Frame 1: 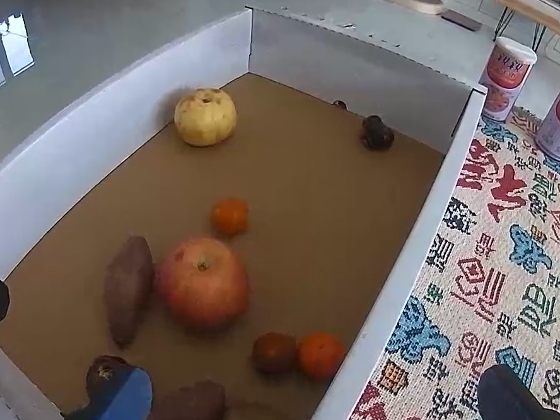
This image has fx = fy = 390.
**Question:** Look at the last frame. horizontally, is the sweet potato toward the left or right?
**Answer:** left

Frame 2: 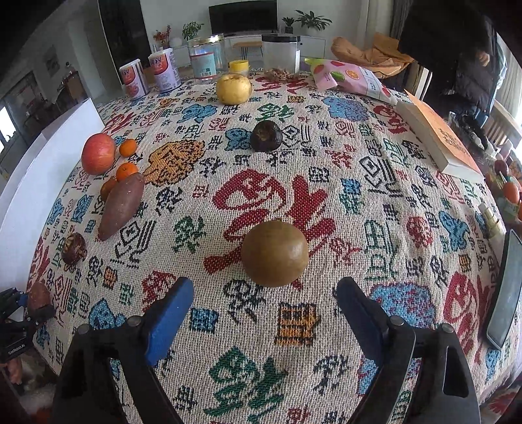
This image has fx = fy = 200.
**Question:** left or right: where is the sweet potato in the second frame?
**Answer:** left

